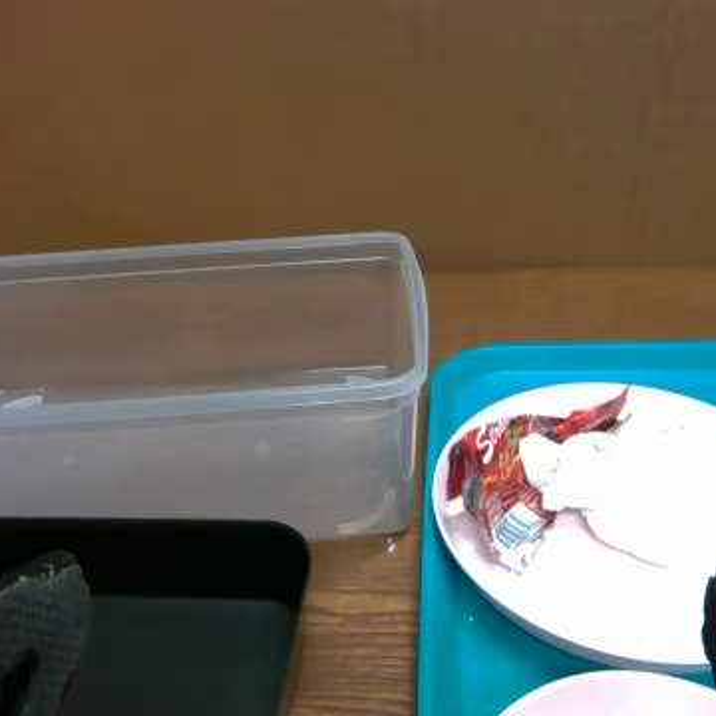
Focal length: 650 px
What is the separation between the fingertips and the white tissue at (637, 488)? Reply in plain English. Answer: The gap is 27.5 cm.
